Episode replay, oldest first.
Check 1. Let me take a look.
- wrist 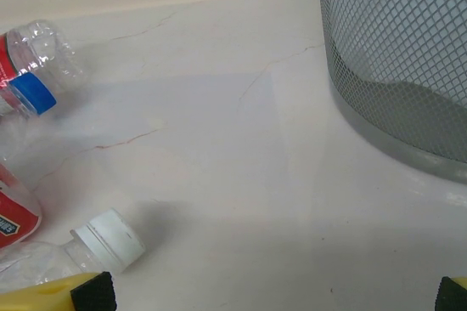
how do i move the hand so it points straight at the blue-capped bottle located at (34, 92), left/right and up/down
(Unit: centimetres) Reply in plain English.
17.9 centimeters left and 1.5 centimeters up should do it.

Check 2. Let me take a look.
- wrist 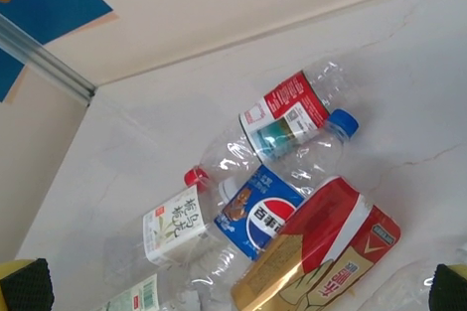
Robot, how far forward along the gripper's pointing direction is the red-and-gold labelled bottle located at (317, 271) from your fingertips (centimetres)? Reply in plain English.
15.4 centimeters forward.

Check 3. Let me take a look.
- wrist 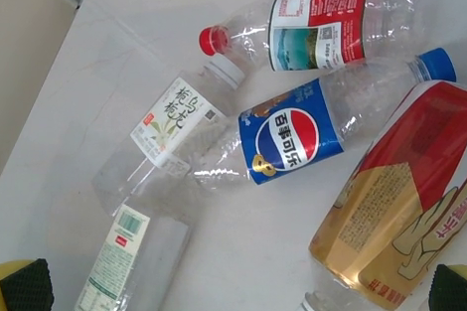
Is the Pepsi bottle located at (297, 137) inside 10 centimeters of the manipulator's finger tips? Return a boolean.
false

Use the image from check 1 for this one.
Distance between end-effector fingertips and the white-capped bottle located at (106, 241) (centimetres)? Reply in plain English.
Around 10.3 centimeters, I'd say.

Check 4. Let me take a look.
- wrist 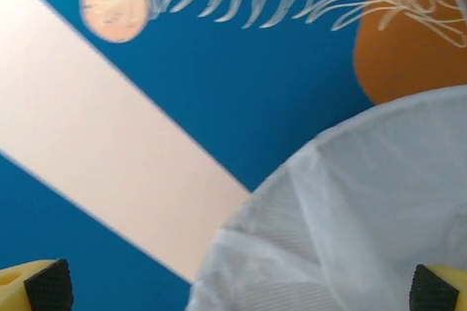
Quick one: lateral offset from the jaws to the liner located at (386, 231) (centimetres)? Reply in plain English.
11.6 centimeters right, roughly.

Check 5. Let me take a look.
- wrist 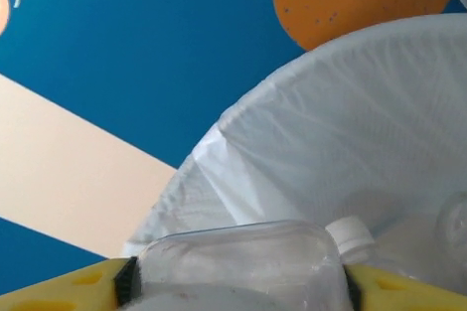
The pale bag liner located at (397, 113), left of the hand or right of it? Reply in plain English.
Right, as far as I can tell.

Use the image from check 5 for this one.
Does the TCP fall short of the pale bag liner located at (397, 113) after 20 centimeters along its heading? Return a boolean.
false

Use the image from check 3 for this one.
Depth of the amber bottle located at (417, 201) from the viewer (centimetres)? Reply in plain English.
It's about 22.2 centimeters away.

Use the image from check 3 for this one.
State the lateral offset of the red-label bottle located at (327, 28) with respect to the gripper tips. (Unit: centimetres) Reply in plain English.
Roughly 7.4 centimeters right.

